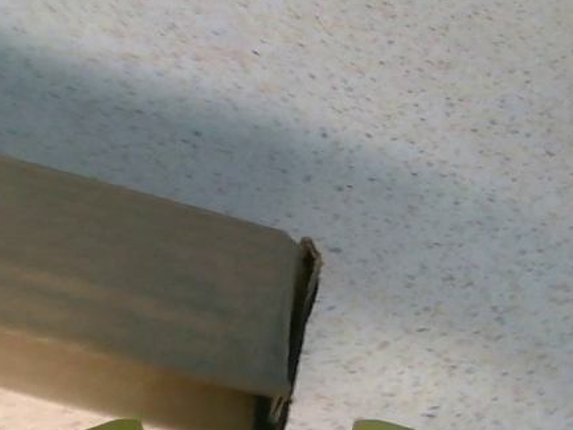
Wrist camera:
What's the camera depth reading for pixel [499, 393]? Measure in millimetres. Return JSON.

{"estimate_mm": 287}

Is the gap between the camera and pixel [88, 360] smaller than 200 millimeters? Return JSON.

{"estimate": true}

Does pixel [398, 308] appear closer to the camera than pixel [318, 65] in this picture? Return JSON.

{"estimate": true}

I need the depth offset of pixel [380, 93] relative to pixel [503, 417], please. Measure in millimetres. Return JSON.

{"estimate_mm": 62}

